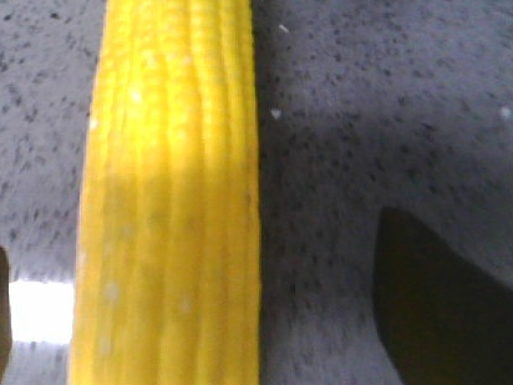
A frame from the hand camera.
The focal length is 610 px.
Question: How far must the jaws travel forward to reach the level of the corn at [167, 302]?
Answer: About 2.5cm, forward only.

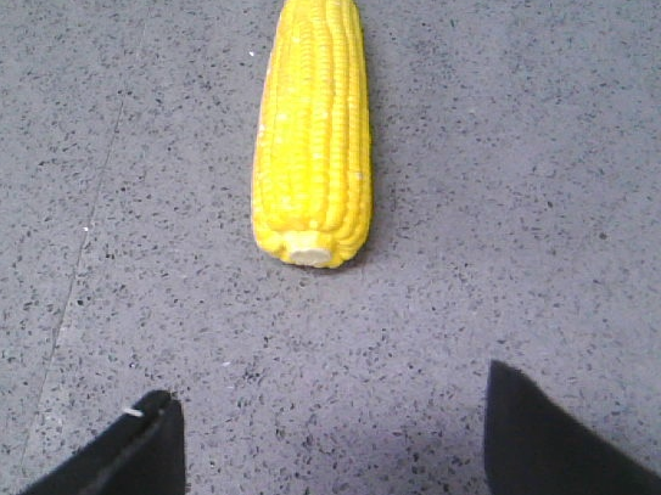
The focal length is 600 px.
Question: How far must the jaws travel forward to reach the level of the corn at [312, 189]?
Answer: About 13.6cm, forward only.

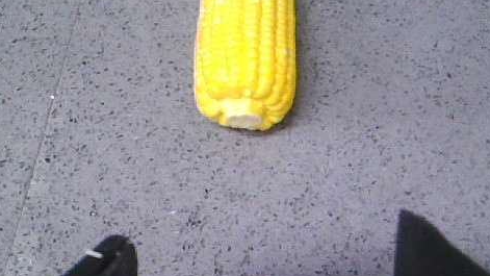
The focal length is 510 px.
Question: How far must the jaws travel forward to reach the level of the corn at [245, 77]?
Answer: About 13.2cm, forward only.

